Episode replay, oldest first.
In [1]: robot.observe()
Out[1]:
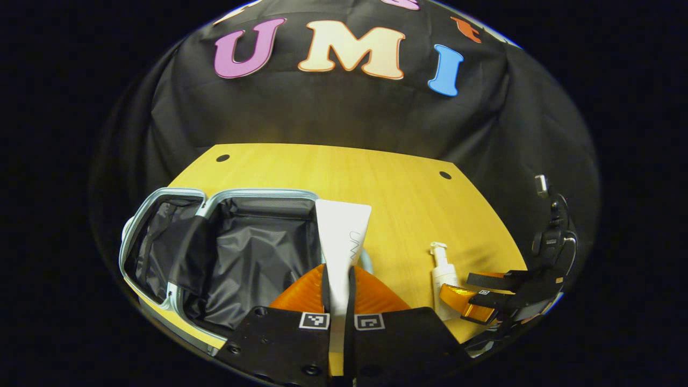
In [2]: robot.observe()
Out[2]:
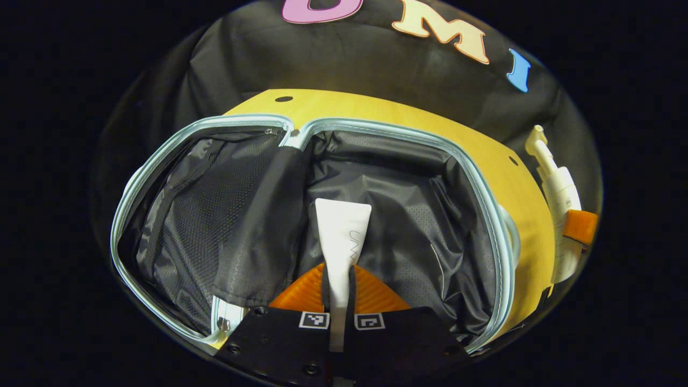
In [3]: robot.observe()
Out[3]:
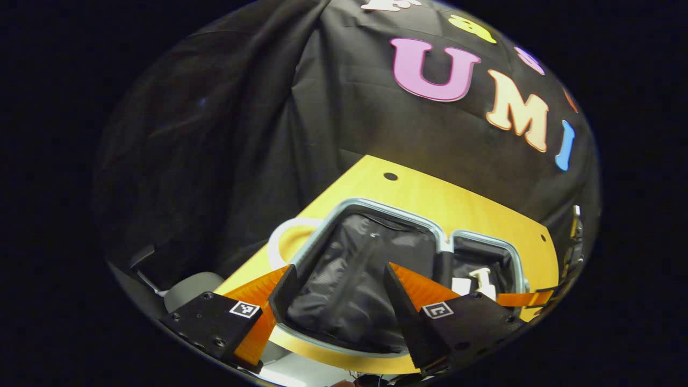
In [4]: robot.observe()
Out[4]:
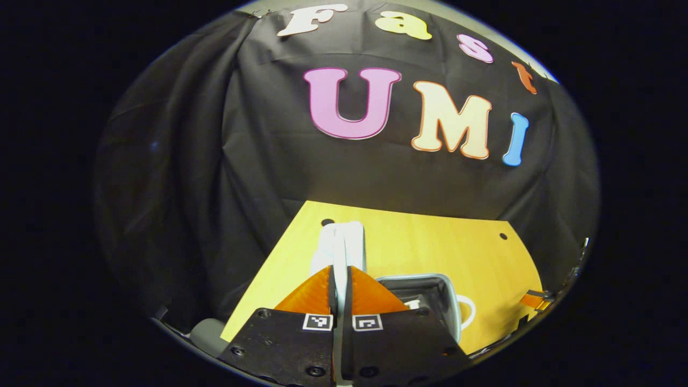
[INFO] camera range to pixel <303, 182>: 27.6 inches.
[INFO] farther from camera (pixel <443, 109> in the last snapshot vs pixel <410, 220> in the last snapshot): Pixel <410, 220> in the last snapshot.
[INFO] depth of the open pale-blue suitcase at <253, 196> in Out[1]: 11.3 inches.
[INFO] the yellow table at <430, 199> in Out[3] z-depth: 19.8 inches.
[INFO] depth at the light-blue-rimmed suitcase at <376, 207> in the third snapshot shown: 12.9 inches.
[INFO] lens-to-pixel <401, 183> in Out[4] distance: 25.1 inches.
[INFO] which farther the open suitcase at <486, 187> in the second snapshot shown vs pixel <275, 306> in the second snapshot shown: The open suitcase at <486, 187> in the second snapshot shown.
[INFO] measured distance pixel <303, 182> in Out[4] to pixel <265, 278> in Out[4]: 17.7 inches.
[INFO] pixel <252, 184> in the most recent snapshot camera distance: 27.9 inches.
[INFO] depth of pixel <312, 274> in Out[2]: 4.5 inches.
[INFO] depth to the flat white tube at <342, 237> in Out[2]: 5.7 inches.
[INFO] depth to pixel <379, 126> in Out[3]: 23.8 inches.
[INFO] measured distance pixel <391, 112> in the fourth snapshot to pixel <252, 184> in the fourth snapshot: 26.1 inches.
